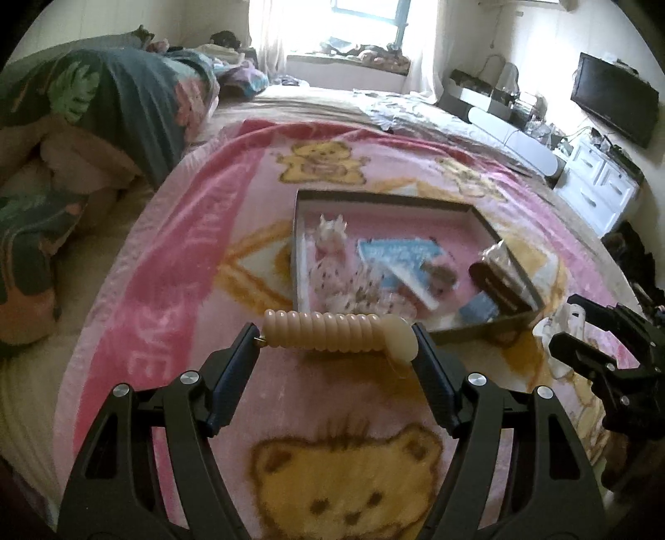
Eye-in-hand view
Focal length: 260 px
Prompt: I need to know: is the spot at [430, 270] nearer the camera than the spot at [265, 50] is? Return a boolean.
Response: True

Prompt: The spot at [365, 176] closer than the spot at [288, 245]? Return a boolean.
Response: False

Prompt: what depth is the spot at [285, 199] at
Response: Depth: 0.385 m.

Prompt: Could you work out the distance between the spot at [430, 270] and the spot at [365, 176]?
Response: Best guess: 0.268 m.

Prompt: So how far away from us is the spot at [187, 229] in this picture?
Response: The spot at [187, 229] sits about 0.316 m away.

